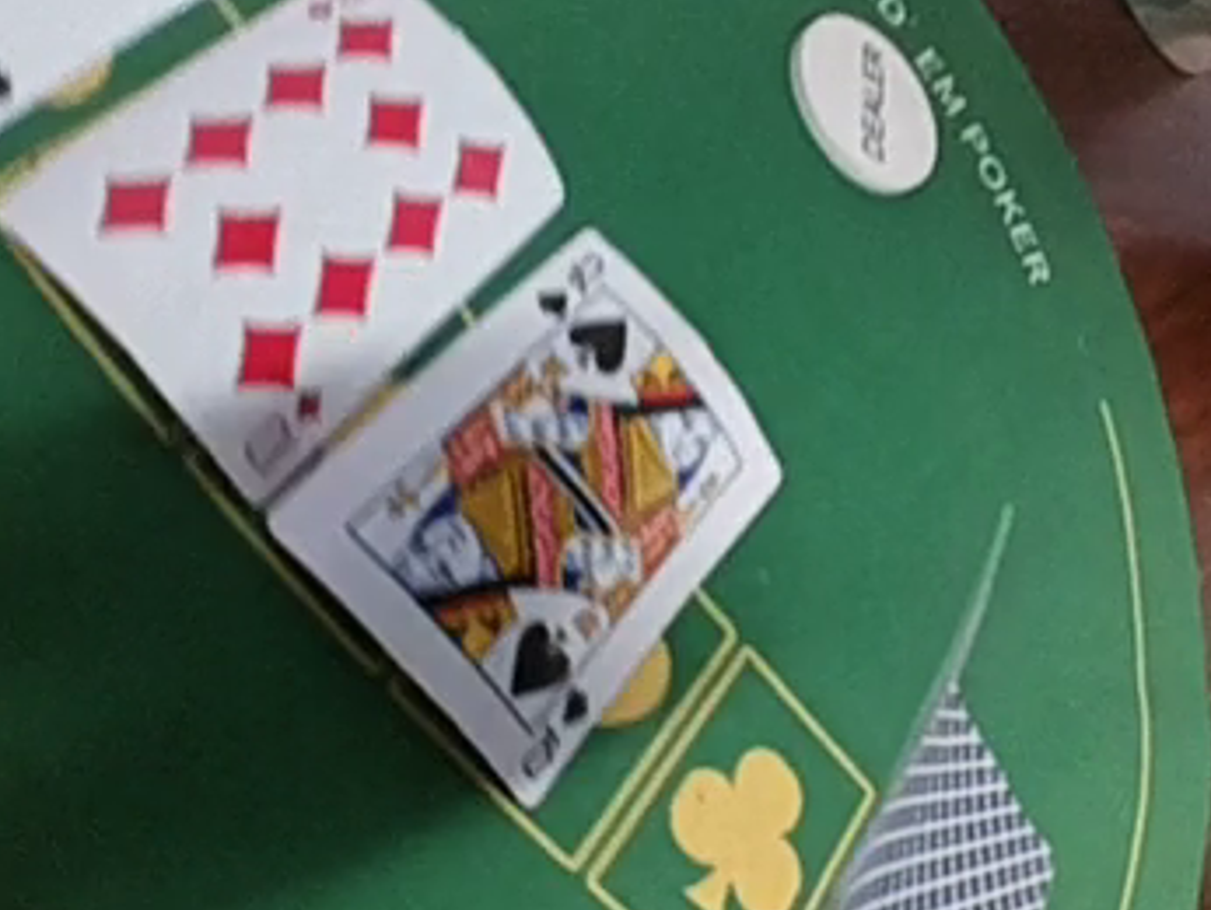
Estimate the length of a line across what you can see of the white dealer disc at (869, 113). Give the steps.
Actual size ≈ 4.7 cm
Endpoints: (809, 23), (916, 183)
Size in pixels = √((916 − 809)² + (183 − 23)²) = 192 px
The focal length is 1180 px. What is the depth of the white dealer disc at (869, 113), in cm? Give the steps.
Distance from the camera = focal length × actual size / size in pixels = 1180 × 4.7 / 192 = 28.9 cm
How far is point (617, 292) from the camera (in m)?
0.209
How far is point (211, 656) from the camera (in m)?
0.149
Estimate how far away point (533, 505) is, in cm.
18.4
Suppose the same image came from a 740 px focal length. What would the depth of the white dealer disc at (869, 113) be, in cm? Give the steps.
Distance from the camera = focal length × actual size / size in pixels = 740 × 4.7 / 192 = 18.1 cm
